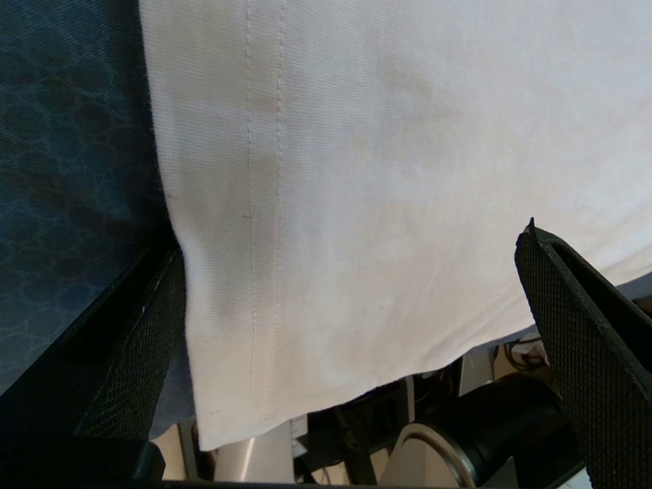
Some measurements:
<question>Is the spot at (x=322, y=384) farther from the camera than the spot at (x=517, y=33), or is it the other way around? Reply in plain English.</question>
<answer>It's the spot at (x=322, y=384).</answer>
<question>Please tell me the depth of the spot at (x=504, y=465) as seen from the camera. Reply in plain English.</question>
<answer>That's 37.3 centimeters.</answer>
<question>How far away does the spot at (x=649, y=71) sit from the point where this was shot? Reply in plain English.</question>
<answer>Its depth is about 16.9 centimeters.</answer>
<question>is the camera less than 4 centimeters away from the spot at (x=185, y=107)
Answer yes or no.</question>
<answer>no</answer>
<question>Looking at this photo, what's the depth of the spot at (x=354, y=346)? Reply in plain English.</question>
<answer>Roughly 14.8 centimeters.</answer>
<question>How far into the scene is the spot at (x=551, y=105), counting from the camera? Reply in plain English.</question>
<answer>Estimated at 14.8 centimeters.</answer>
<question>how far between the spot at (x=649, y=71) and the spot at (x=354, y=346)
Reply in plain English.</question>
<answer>I get 15.3 centimeters.</answer>
